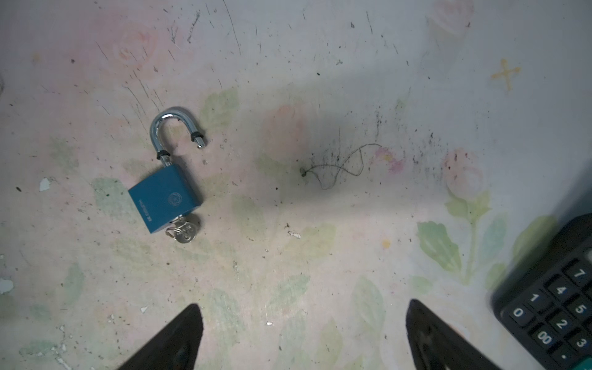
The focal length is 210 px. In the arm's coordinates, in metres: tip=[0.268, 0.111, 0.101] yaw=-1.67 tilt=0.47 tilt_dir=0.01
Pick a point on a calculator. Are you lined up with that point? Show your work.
Calculator: pixel (541, 302)
Spot straight below the gripper: (304, 253)
Error right in the picture ≈ 0.195 m
Error up in the picture ≈ -0.034 m
Picture right, in the arm's axes = (cos(yaw), sin(yaw)) = (cos(-1.67), sin(-1.67)) = (-0.099, -0.995)
Picture up, in the arm's axes = (-sin(yaw), cos(yaw)) = (0.995, -0.099)
Move = error right · picture right + error up · picture up = 0.195 · (-0.099, -0.995) + (-0.034) · (0.995, -0.099) = (-0.053, -0.191) m
Goal = tip + move = (0.268, 0.111) + (-0.053, -0.191) = (0.215, -0.080) m
Distance to move = √((-0.053)² + (-0.191)²) = 0.198 m
Lined up (within 0.02 m)? 0.198 ≥ 0.02, so no
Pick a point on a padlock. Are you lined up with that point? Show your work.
Padlock: pixel (163, 195)
Spot straight below the gripper: (304, 253)
Error right in the picture ≈ -0.115 m
Error up in the picture ≈ 0.048 m
Picture right, in the arm's axes = (cos(yaw), sin(yaw)) = (cos(-1.67), sin(-1.67)) = (-0.099, -0.995)
Picture up, in the arm's axes = (-sin(yaw), cos(yaw)) = (0.995, -0.099)
Move = error right · picture right + error up · picture up = -0.115 · (-0.099, -0.995) + 0.048 · (0.995, -0.099) = (0.059, 0.110) m
Goal = tip + move = (0.268, 0.111) + (0.059, 0.110) = (0.327, 0.221) m
Distance to move = √(0.059² + 0.110²) = 0.125 m
Lined up (within 0.02 m)? 0.125 ≥ 0.02, so no
